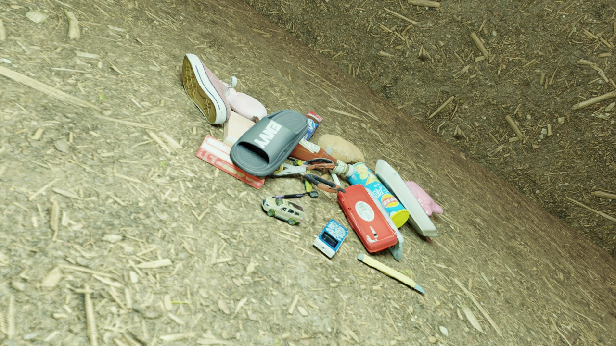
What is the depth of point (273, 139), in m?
0.94
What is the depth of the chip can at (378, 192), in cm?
121.7
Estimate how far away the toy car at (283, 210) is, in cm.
89.6
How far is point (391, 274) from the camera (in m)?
0.94
